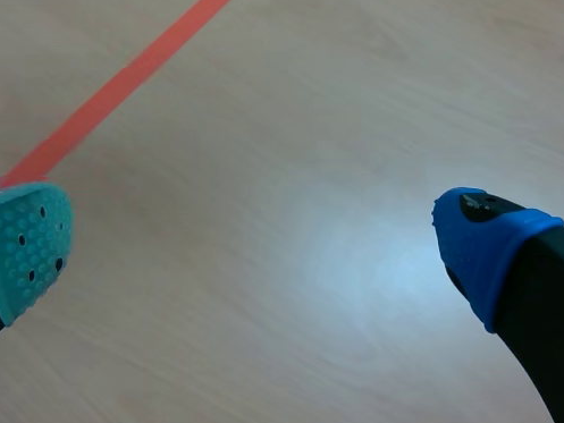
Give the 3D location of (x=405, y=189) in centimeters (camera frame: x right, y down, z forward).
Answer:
(9.3, -1.6, 33.0)

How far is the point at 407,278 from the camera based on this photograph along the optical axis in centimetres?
30.5

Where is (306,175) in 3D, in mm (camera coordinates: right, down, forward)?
(18, -27, 325)

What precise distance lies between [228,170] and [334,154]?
80 mm

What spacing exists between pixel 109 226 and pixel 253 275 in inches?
3.90

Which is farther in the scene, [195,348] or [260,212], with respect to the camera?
[260,212]

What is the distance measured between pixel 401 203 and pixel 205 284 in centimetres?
15.1

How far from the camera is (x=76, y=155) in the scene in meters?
0.307

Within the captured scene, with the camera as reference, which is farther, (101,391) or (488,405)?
(488,405)

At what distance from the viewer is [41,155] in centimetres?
30.4

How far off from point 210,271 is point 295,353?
7.4cm

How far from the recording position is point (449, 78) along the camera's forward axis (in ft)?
1.234

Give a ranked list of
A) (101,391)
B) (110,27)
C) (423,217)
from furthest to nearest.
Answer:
(110,27) → (423,217) → (101,391)

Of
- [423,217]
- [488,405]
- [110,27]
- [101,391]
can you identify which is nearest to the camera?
[101,391]

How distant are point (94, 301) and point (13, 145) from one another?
12.5 centimetres

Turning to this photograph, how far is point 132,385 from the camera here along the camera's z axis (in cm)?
26.1

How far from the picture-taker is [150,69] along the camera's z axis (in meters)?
0.341

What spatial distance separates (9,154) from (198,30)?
17.1 cm

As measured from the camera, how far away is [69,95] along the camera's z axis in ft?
1.064

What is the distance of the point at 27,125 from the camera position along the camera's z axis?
311 mm

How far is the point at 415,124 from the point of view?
35.4 centimetres

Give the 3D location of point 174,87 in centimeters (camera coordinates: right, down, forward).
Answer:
(-8.2, -9.5, 33.8)

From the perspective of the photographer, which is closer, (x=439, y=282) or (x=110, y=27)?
(x=439, y=282)
